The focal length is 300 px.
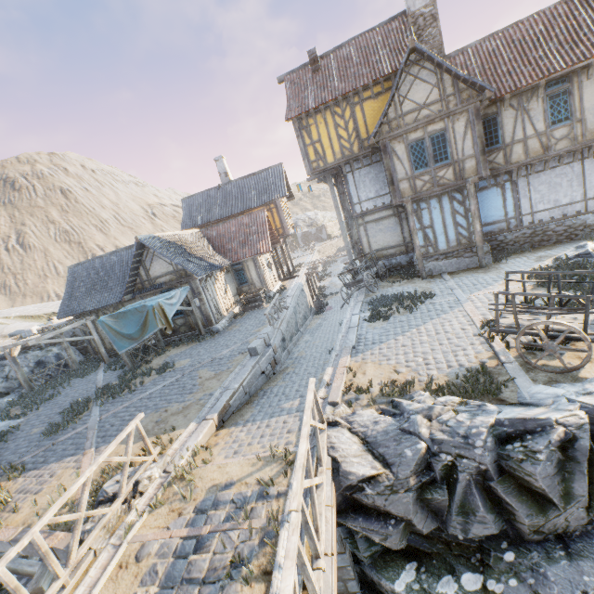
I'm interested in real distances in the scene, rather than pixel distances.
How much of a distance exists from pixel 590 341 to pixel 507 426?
246 centimetres

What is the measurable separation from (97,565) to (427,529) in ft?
18.6

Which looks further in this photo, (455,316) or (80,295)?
(80,295)

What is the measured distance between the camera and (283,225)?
2586 centimetres

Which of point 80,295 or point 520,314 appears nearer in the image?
point 520,314

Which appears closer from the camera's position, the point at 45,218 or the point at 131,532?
the point at 131,532

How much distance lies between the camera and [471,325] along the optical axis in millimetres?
9148

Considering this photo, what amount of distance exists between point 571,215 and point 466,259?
491 cm

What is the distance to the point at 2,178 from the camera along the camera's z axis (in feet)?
262

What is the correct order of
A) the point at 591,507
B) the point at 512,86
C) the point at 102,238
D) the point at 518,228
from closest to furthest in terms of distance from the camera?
1. the point at 591,507
2. the point at 512,86
3. the point at 518,228
4. the point at 102,238

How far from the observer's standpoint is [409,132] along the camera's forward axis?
13516 millimetres

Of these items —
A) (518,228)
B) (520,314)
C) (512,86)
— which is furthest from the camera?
(518,228)

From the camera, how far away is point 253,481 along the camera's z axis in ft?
18.8

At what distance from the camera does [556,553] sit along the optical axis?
4.89 meters

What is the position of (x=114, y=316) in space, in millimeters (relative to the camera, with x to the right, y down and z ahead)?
(-8717, 909, 14195)

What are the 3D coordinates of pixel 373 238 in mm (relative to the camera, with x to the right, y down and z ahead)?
(4572, -3464, 17734)

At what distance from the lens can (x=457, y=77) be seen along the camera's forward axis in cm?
1221

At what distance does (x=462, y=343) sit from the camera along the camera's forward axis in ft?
27.3

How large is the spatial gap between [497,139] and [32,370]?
28.8 m

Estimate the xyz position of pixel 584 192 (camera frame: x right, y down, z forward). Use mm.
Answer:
(12936, -4702, 13375)

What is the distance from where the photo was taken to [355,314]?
12.8m

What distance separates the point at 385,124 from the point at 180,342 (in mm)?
15672

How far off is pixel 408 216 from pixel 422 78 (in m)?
5.74
